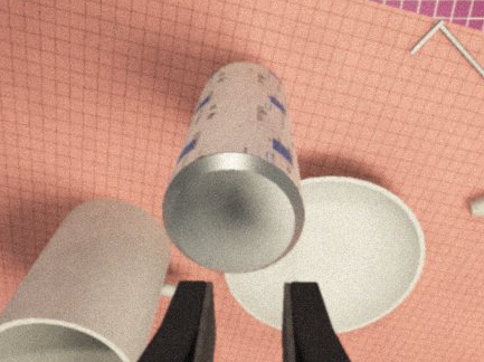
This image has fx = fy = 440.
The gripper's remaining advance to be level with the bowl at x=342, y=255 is 172 mm.
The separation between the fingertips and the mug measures 137 mm.
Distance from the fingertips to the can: 46 mm.
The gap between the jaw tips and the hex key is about 210 mm.
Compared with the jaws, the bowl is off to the right.
